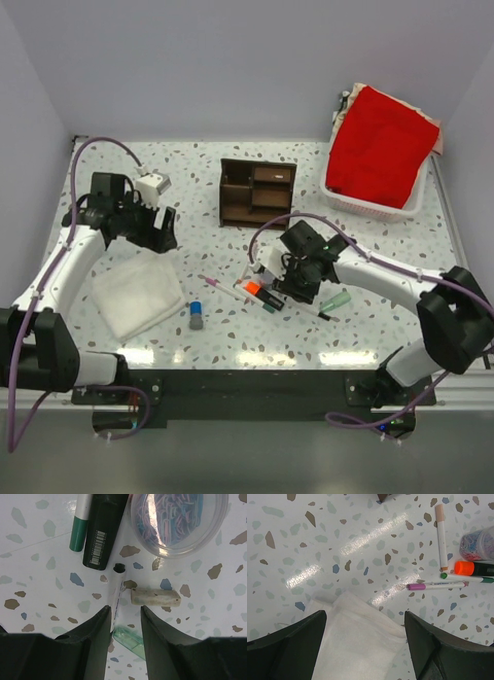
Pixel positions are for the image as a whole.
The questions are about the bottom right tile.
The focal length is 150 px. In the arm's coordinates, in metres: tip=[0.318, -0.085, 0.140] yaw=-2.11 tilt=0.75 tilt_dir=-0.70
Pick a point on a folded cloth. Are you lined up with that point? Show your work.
Folded cloth: at (359, 645)
Going straight down, the gripper lands at: (357, 596)
Gap right in the image: about 0.002 m
Gap up in the image: about -0.084 m
Image right, in the arm's axes = (cos(yaw), sin(yaw)) = (cos(-2.11), sin(-2.11)) = (-0.513, -0.858)
Image up, in the arm's axes = (-sin(yaw), cos(yaw)) = (0.858, -0.513)
Move = gap right * image right + gap up * image up = 0.002 * (-0.513, -0.858) + (-0.084) * (0.858, -0.513) = (-0.073, 0.041) m
Goal = tip + move = (0.318, -0.085) + (-0.073, 0.041) = (0.245, -0.044) m
Distance to move = sqrt((-0.073)^2 + 0.041^2) = 0.084 m
Lined up (within 0.02 m)? 0.084 >= 0.02, so no
